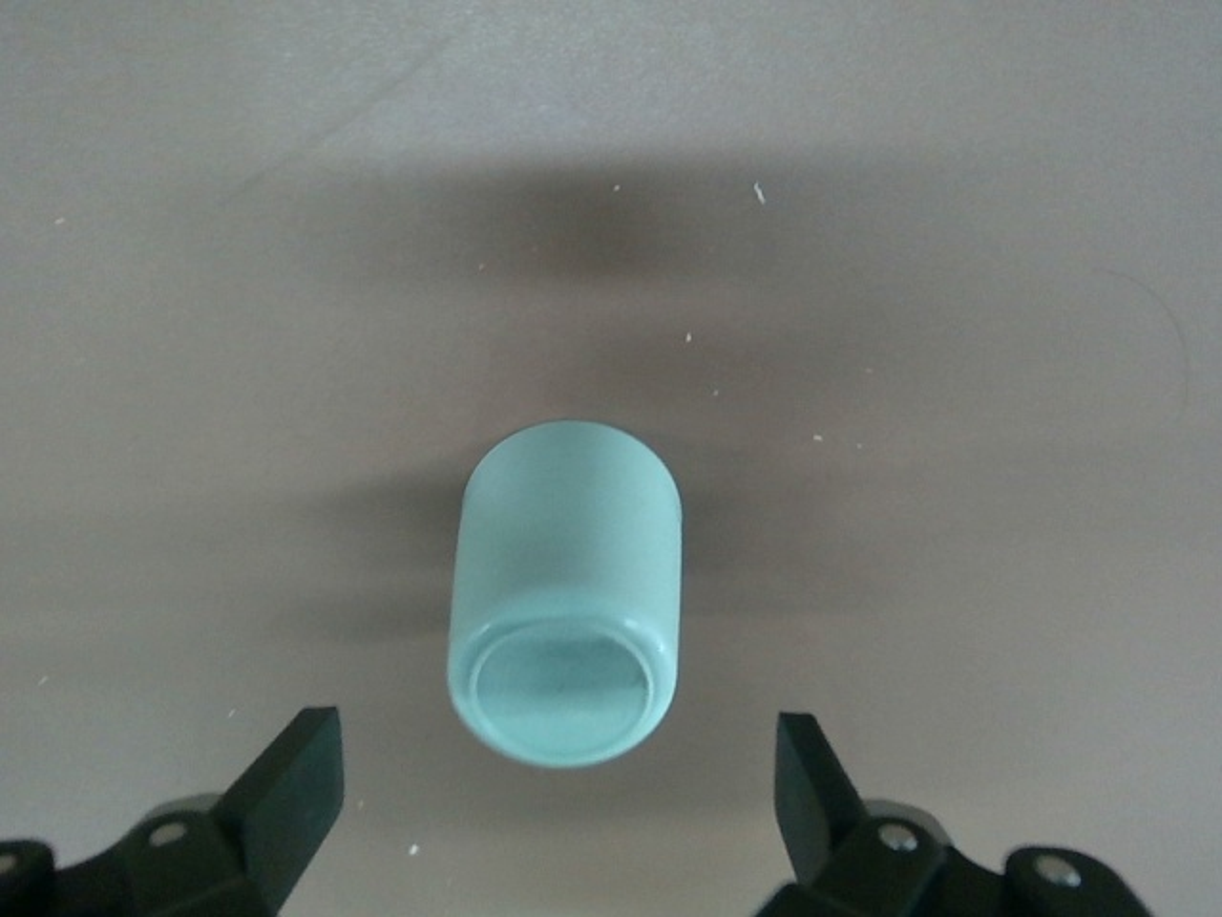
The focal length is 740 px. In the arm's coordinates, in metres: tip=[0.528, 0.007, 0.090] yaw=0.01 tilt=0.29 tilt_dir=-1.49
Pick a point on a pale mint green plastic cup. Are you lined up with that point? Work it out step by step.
Pale mint green plastic cup: at (569, 533)
Where the gripper would land: (568, 683)
Gap right in the image ≈ 0.001 m
Gap up in the image ≈ 0.026 m
Image right, in the arm's axes = (cos(yaw), sin(yaw)) = (cos(0.01), sin(0.01)) = (1.000, 0.010)
Image up, in the arm's axes = (-sin(yaw), cos(yaw)) = (-0.010, 1.000)
Move = gap right · image right + gap up · image up = 0.001 · (1.000, 0.010) + 0.026 · (-0.010, 1.000) = (0.001, 0.026) m
New position = tip + move = (0.528, 0.007) + (0.001, 0.026) = (0.529, 0.033) m
Length of the move = √(0.001² + 0.026²) = 0.026 m
Lined up (within 0.02 m)? 0.026 ≥ 0.02, so no
